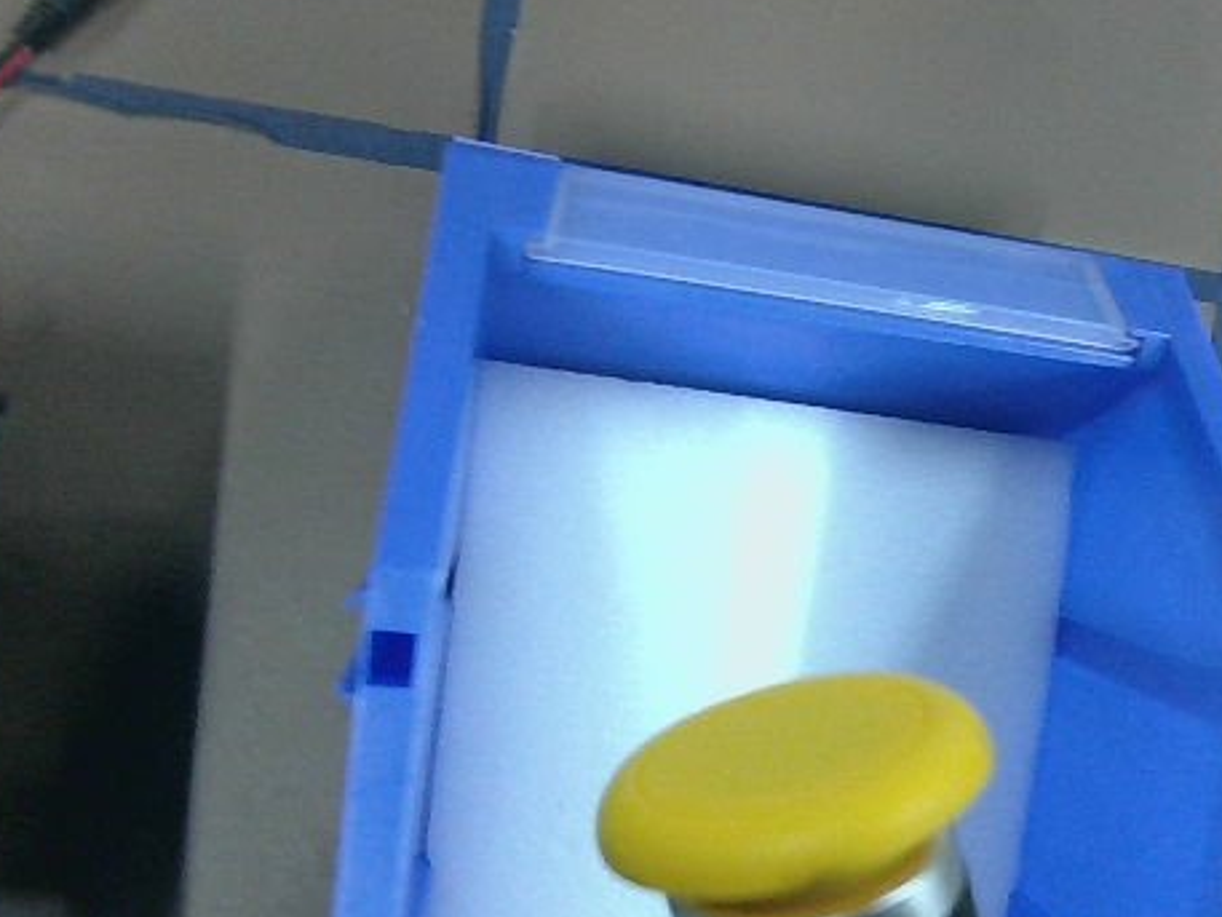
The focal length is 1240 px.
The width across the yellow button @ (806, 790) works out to four centimetres.
